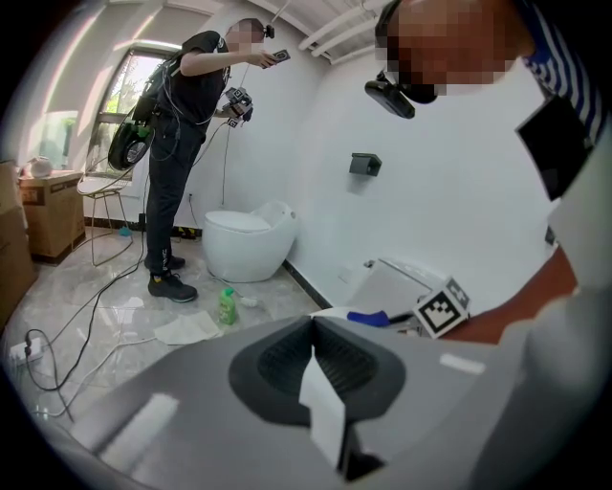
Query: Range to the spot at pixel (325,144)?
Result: Looks like 114.6 centimeters.
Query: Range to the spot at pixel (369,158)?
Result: Looks like 74.7 centimeters.
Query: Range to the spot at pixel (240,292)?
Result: Looks like 90.2 centimeters.
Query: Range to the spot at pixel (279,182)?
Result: Looks like 156.6 centimeters.
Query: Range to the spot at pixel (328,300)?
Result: Looks like 102.0 centimeters.
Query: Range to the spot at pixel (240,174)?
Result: Looks like 134.5 centimeters.
